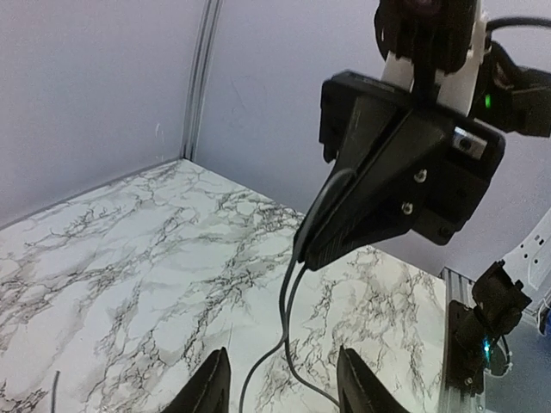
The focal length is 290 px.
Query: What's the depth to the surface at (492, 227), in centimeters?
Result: Its depth is about 50 centimeters.
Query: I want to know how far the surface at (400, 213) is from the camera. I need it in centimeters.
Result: The depth is 14 centimeters.
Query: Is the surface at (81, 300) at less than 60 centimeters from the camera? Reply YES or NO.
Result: YES.
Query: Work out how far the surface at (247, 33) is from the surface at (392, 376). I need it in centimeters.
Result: Looks like 73 centimeters.
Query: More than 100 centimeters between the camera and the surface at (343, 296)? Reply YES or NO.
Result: NO.
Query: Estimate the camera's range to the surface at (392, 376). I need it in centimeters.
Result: The camera is 32 centimeters from the surface at (392, 376).
